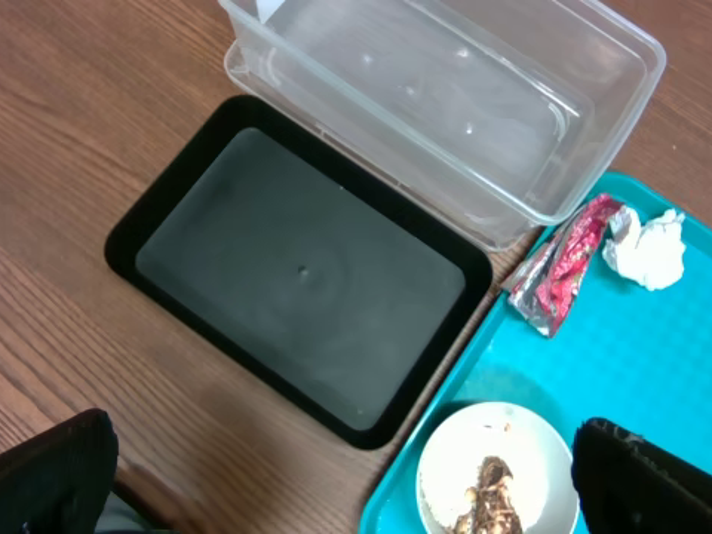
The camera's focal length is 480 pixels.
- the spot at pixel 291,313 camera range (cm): 40.5
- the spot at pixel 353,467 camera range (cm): 38.2
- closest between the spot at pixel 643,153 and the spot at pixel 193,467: spot at pixel 193,467
